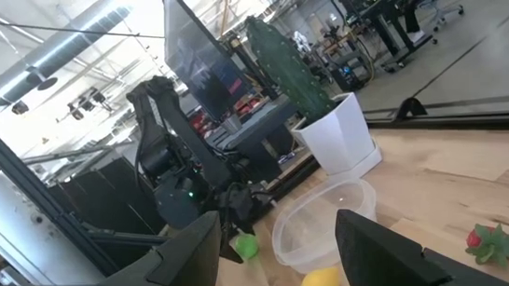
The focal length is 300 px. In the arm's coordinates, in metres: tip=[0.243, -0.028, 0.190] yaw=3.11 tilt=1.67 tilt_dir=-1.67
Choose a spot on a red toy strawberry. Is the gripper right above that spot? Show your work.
Red toy strawberry: pixel (489, 242)
Where the gripper would land: below the image
Offset right in the image: about 0.116 m
Offset up in the image: about 0.139 m
Image right, in the arm's axes = (cos(yaw), sin(yaw)) = (cos(3.11), sin(3.11)) = (-1.000, 0.032)
Image up, in the arm's axes = (-sin(yaw), cos(yaw)) = (-0.032, -1.000)
Move = offset right * image right + offset up * image up = 0.116 * (-1.000, 0.032) + 0.139 * (-0.032, -1.000) = (-0.120, -0.135) m
Goal = tip + move = (0.243, -0.028) + (-0.120, -0.135) = (0.123, -0.163) m
Distance to move = sqrt((-0.120)^2 + (-0.135)^2) = 0.181 m
Lined up (within 0.02 m)? 0.181 >= 0.02, so no
